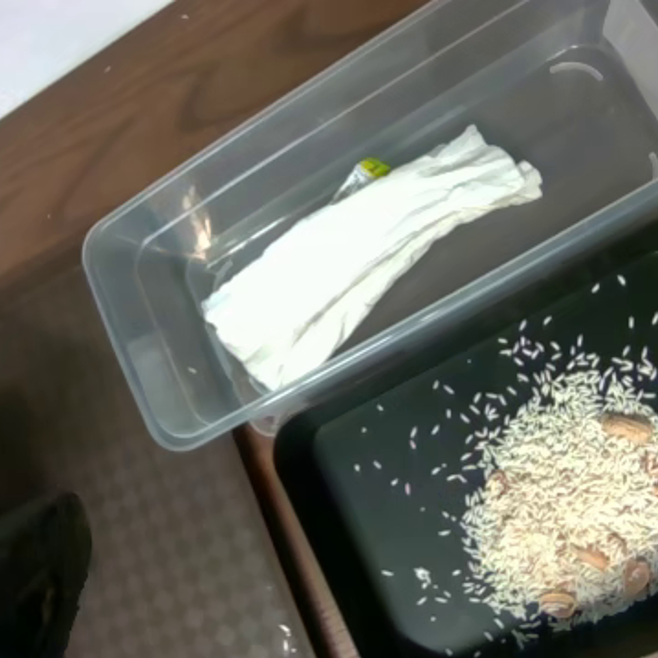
Compute the distance from the fingertips to the white napkin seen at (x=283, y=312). No need to be exact.
=> 264 mm
What is the projected distance from the fingertips to the black tray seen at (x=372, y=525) along the approach direction? No need to be exact.
=> 210 mm
Give the horizontal offset in the image from the fingertips to the black tray. No need to be exact.
=> left 2 mm
